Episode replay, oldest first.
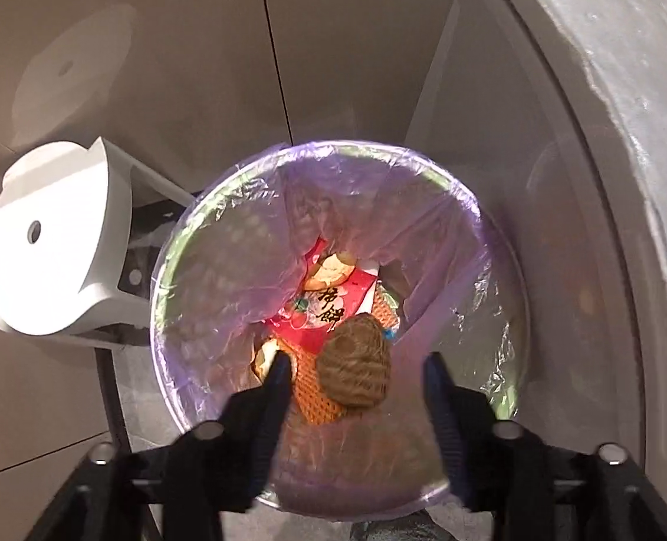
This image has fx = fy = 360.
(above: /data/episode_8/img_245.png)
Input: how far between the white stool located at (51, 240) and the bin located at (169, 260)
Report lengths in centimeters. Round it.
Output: 29 cm
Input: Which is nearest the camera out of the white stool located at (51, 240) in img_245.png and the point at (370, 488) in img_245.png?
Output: the point at (370, 488) in img_245.png
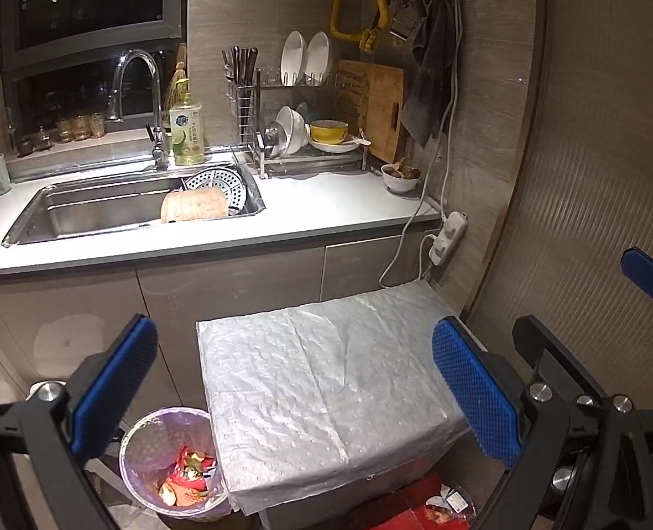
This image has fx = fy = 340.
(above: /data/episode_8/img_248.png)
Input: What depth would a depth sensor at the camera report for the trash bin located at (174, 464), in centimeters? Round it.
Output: 69 cm
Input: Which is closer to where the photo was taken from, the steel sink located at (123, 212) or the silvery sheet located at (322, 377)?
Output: the silvery sheet
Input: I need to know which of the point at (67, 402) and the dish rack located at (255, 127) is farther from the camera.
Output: the dish rack located at (255, 127)
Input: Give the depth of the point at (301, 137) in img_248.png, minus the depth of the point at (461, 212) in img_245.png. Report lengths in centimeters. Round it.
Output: 69 cm
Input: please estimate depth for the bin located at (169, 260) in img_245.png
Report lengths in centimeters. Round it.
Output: 24 cm
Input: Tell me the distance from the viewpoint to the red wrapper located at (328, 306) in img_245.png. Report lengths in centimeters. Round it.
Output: 40 cm
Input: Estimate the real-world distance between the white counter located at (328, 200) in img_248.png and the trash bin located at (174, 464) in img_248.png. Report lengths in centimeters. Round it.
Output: 81 cm
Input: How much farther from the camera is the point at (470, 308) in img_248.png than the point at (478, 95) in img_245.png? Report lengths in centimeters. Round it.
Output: 55 cm
